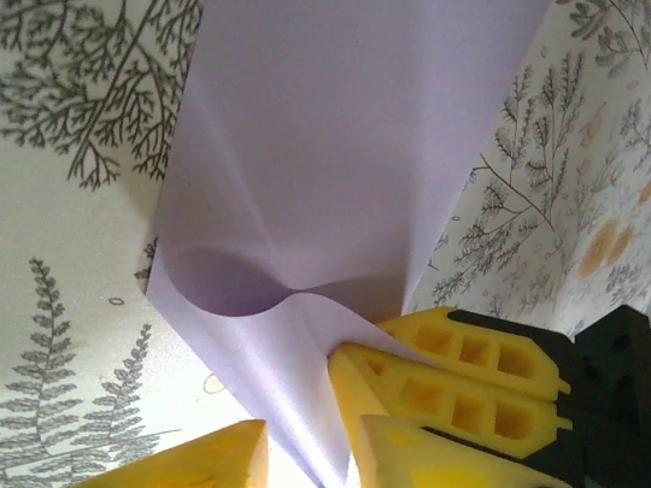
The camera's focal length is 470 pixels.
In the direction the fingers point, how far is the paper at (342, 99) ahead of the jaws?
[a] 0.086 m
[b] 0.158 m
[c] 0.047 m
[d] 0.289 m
[c] 0.047 m
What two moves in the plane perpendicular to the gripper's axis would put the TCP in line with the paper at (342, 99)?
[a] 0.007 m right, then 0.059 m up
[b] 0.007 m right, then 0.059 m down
[a] 0.007 m right, then 0.059 m up
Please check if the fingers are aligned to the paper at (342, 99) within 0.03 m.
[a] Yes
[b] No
[b] No
